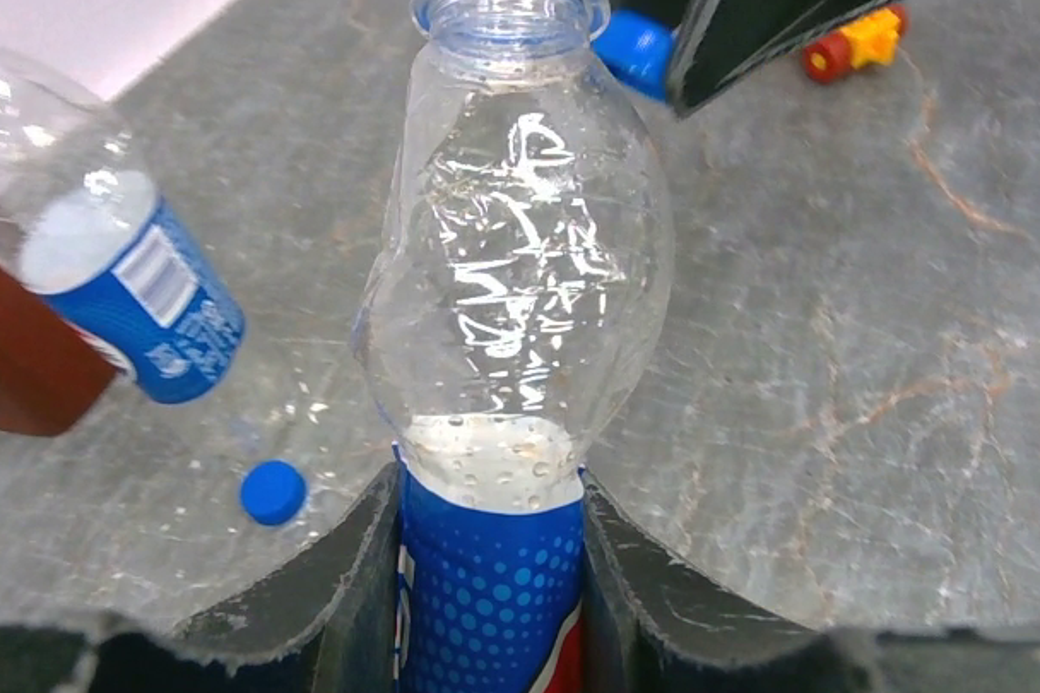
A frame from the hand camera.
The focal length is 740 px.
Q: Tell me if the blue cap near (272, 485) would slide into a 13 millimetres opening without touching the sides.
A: no
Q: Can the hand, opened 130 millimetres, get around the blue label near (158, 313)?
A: yes
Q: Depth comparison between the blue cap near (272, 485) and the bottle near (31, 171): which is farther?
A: blue cap
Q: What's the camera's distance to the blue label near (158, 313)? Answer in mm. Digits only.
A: 285
